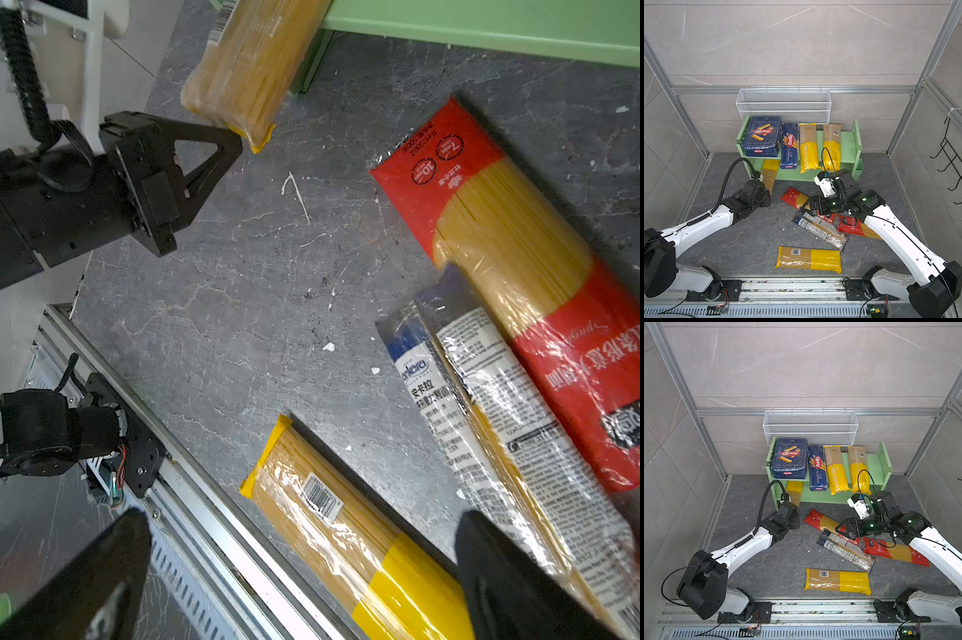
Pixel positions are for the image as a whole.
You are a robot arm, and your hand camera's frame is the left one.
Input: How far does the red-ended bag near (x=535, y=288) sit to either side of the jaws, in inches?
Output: right: 6.4 inches
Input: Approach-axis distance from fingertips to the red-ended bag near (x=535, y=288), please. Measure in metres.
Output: about 0.166 metres
